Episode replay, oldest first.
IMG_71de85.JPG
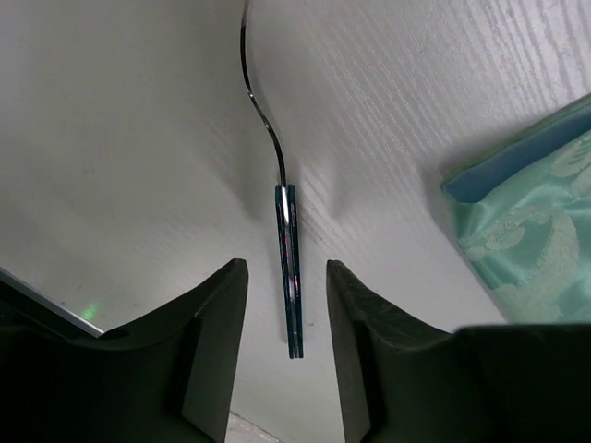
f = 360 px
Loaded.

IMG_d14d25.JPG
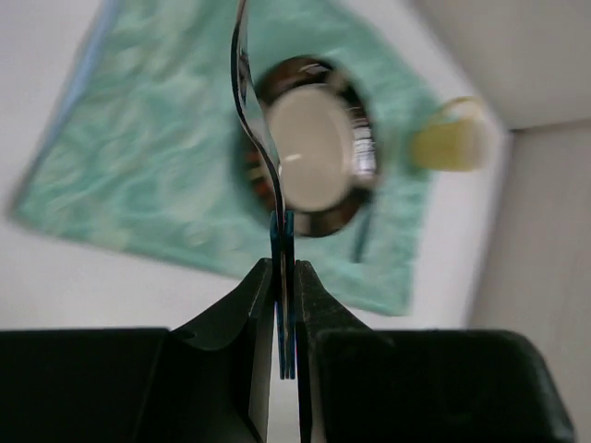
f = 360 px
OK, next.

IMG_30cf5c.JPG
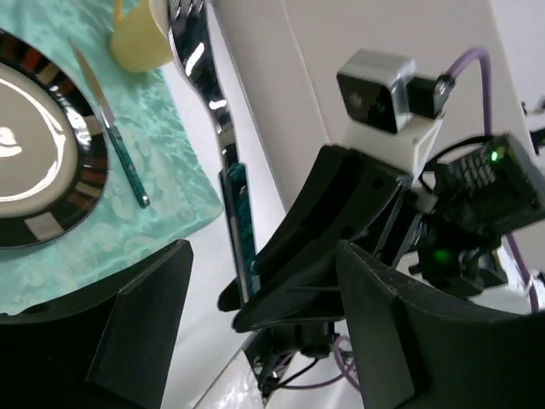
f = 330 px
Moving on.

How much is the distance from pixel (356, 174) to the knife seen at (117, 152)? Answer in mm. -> About 350 millimeters apart.
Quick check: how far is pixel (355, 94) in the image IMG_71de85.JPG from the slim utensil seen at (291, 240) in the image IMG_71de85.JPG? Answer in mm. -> Best guess: 66 millimeters.
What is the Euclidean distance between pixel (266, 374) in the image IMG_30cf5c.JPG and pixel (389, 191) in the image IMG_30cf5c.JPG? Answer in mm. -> Somewhere around 523 millimeters.
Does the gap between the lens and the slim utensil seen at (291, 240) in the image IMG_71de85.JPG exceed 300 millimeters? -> Nope
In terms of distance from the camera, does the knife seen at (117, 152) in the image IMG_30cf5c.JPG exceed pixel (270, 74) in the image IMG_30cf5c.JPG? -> Nope
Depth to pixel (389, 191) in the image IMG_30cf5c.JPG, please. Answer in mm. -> 186 millimeters.
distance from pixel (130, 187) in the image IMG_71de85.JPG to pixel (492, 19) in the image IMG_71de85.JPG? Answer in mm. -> 144 millimeters
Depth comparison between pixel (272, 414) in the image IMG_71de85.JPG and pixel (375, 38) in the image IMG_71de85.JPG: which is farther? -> Looks like pixel (272, 414) in the image IMG_71de85.JPG.
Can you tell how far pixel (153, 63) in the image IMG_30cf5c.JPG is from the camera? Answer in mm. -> Pixel (153, 63) in the image IMG_30cf5c.JPG sits about 476 millimeters away.
